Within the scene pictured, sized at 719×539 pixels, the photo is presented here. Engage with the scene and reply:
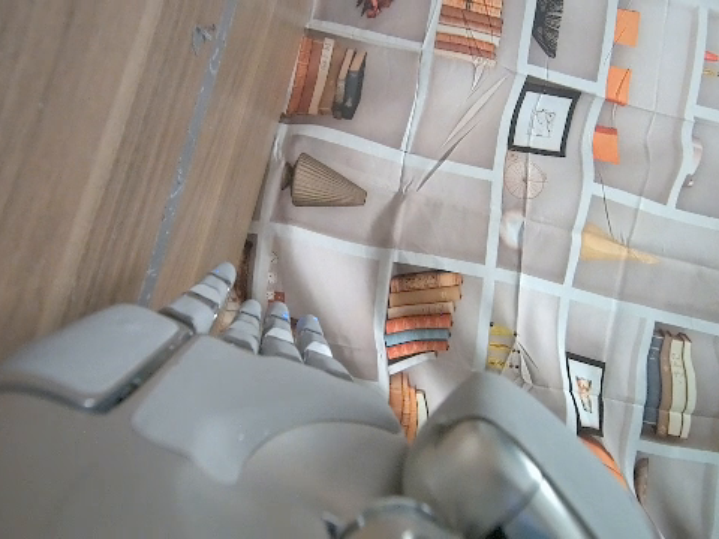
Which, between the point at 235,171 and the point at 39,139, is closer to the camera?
the point at 39,139

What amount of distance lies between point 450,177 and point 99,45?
0.498 m

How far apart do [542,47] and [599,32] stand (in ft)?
0.340

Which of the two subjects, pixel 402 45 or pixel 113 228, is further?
pixel 402 45

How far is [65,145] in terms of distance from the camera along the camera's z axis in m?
0.120

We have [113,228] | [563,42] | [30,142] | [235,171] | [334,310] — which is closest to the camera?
[30,142]

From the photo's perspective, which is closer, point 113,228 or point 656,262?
point 113,228

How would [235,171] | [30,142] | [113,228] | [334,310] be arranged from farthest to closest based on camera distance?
[334,310], [235,171], [113,228], [30,142]

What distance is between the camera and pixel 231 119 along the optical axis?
0.982 feet

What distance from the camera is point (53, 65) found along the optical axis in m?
0.108

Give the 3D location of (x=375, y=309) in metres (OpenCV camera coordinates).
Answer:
(0.021, 0.057, 0.521)

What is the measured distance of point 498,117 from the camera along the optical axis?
0.581m

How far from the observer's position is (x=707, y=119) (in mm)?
641

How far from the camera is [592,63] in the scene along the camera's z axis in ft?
2.003

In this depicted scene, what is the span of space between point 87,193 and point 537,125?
0.641 meters

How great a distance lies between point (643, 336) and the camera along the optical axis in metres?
0.603

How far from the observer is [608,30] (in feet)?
2.038

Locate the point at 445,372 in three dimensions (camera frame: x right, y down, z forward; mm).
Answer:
(130, 148, 534)

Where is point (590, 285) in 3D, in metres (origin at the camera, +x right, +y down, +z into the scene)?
(0.364, 0.024, 0.580)

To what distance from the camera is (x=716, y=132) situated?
64.2 cm

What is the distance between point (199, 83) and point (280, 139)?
29.3cm

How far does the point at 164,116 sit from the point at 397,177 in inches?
15.92

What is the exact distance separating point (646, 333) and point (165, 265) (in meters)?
0.720
